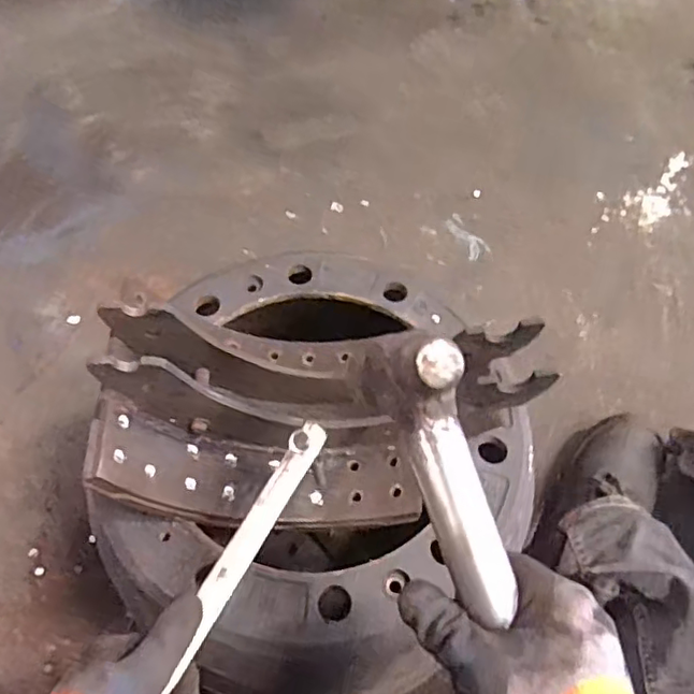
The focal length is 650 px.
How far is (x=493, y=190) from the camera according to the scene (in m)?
1.157

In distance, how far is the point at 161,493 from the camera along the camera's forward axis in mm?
514

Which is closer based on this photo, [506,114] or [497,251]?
[497,251]

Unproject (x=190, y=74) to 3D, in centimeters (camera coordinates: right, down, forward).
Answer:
(-30.8, -53.7, 127.6)

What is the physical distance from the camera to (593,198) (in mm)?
1146

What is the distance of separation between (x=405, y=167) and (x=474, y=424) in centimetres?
73.2

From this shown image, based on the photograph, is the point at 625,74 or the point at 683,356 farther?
the point at 625,74

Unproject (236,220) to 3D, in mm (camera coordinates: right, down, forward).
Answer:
(-186, -214, 1096)

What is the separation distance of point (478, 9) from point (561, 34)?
7.72 inches

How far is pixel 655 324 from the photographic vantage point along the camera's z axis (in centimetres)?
101.0

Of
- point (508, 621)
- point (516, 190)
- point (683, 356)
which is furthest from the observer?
point (516, 190)

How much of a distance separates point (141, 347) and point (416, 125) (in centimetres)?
91.5

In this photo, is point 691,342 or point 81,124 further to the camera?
point 81,124

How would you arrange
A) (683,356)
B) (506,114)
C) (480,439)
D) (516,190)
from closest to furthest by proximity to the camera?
(480,439)
(683,356)
(516,190)
(506,114)

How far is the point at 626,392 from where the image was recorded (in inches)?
37.04

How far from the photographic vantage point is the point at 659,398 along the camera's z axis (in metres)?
0.938

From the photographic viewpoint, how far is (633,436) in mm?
801

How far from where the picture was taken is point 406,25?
144.2 cm

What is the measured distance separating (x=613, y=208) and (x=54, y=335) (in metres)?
0.941

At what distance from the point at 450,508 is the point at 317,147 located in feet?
3.234

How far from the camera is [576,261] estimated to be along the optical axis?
1.063 meters

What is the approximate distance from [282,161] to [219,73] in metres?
0.270

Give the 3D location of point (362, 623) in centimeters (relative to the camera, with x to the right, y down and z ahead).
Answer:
(1.3, 22.3, 52.2)
